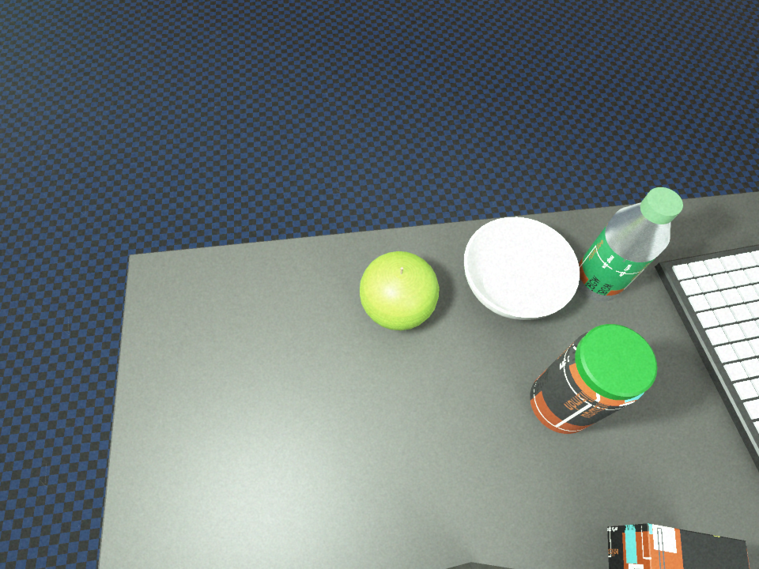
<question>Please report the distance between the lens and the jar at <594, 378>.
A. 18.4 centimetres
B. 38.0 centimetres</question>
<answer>B. 38.0 centimetres</answer>
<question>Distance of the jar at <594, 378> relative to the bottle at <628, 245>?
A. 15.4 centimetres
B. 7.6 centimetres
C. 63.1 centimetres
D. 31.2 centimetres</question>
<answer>A. 15.4 centimetres</answer>
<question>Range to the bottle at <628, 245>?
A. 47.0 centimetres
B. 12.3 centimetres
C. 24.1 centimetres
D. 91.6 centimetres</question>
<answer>A. 47.0 centimetres</answer>
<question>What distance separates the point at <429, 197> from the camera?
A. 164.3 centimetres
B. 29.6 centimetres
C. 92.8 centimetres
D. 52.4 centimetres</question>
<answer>A. 164.3 centimetres</answer>
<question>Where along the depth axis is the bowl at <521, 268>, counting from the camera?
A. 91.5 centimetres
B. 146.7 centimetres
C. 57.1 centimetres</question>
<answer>C. 57.1 centimetres</answer>
